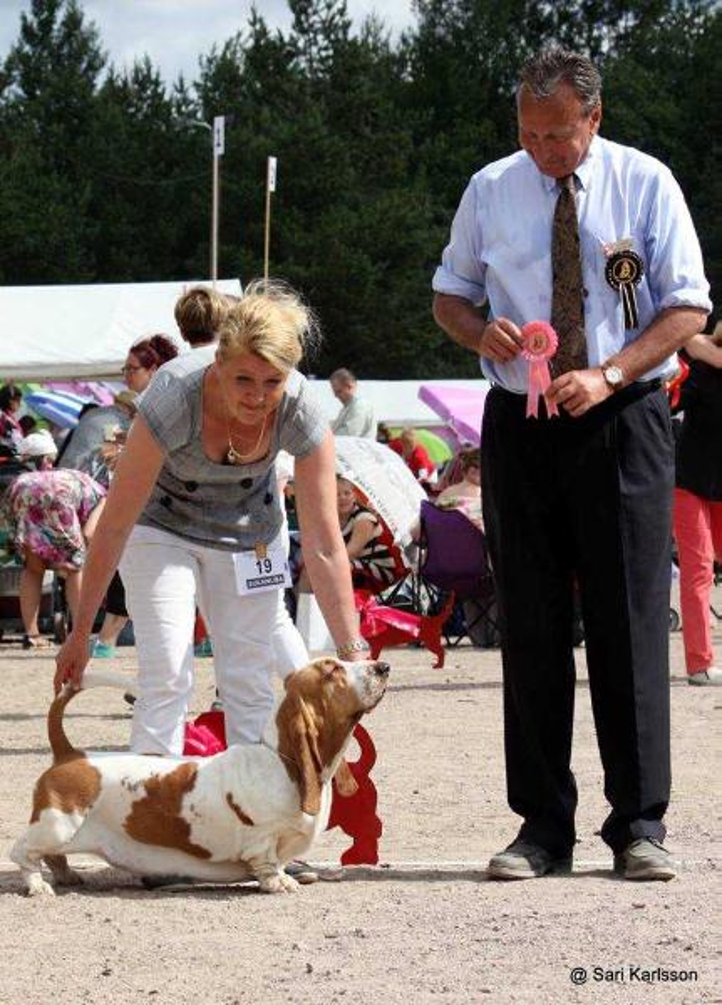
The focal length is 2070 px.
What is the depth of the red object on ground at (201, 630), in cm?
1096.1
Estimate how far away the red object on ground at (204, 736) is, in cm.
565.6
